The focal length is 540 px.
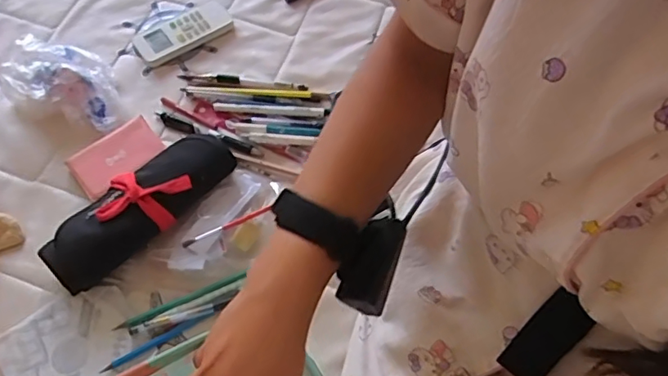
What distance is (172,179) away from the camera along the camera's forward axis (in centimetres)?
56.6

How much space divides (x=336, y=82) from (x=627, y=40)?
0.498 metres

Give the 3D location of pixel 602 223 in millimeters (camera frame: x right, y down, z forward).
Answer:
(130, 17, 260)

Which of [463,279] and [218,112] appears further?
[218,112]

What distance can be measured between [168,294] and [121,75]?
0.998 feet

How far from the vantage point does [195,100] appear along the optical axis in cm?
67.3

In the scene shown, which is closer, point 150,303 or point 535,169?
point 535,169

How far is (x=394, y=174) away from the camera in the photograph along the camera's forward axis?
1.283 feet

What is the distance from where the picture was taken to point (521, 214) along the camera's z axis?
321 millimetres

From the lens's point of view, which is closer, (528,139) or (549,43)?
(549,43)

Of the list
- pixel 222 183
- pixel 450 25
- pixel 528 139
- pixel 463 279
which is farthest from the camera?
pixel 222 183

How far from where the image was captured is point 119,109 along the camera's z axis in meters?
0.653

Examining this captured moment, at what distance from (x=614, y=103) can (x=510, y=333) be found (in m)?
0.229

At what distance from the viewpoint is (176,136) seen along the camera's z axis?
646 mm

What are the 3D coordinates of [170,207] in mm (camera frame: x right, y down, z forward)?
(-172, 20, 569)

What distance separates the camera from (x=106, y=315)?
1.778 ft

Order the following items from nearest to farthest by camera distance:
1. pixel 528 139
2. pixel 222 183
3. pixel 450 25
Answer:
pixel 528 139, pixel 450 25, pixel 222 183

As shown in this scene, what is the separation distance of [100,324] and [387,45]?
1.288ft

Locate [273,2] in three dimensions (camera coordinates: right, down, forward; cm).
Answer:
(-8.6, -26.5, 76.8)

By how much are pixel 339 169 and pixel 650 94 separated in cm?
20.2

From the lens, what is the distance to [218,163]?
1.953 ft

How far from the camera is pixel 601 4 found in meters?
0.218

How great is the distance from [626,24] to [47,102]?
2.002ft
